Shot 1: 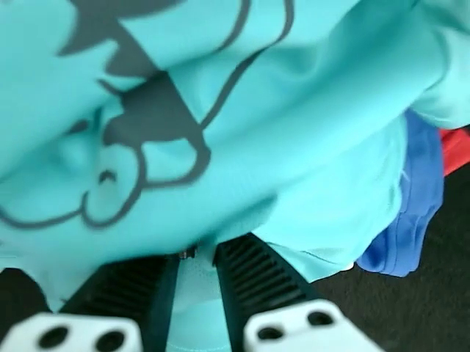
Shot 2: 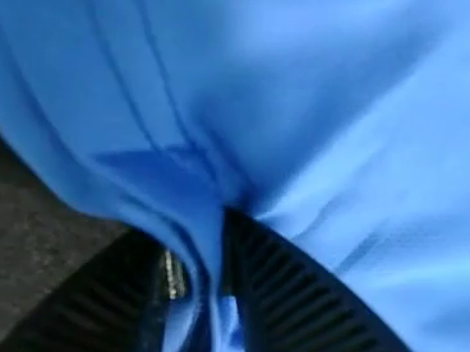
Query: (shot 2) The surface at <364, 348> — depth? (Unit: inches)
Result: 3.5 inches, roughly.
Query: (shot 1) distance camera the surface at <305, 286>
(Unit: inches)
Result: That's 3.5 inches.
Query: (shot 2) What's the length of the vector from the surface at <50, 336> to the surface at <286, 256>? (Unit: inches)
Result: Best guess: 1.7 inches.
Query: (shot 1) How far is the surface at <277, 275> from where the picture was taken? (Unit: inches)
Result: Its depth is about 3.6 inches.
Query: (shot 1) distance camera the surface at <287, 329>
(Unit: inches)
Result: Maybe 2.9 inches.
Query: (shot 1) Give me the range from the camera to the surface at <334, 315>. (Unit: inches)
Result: I'd estimate 3.0 inches.
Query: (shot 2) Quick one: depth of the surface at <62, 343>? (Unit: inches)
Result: The surface at <62, 343> sits about 3.5 inches away.
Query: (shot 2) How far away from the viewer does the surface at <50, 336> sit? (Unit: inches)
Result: 3.6 inches, roughly.
